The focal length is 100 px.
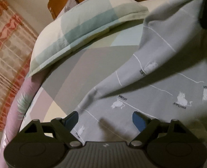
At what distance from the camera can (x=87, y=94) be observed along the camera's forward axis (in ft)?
0.75

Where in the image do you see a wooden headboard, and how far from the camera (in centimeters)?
(56, 6), 94.5 centimeters

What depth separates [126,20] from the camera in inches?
11.69

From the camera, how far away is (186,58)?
0.14 m

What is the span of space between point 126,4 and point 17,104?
2.559ft

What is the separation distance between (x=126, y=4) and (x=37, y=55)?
491mm

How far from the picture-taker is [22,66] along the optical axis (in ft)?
5.29

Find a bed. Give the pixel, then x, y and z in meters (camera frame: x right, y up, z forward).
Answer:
(84, 66), at (-0.062, 0.057, 0.336)

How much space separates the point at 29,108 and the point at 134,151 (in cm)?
65.6

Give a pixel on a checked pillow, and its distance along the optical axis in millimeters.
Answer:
(81, 26), 364 millimeters

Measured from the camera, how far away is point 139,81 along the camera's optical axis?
0.18 meters

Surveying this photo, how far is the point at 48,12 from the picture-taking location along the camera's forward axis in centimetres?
131.2

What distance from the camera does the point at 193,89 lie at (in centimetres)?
11.0

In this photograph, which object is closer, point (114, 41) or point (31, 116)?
point (114, 41)

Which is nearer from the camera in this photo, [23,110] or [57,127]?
[57,127]

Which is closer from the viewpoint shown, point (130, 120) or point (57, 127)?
point (57, 127)

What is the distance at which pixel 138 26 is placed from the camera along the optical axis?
29.9 centimetres

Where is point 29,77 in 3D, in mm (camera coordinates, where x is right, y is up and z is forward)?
(-442, 43, 502)

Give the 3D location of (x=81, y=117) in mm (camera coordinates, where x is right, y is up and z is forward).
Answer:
(-48, -72, 217)

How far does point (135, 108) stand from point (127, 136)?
46 mm
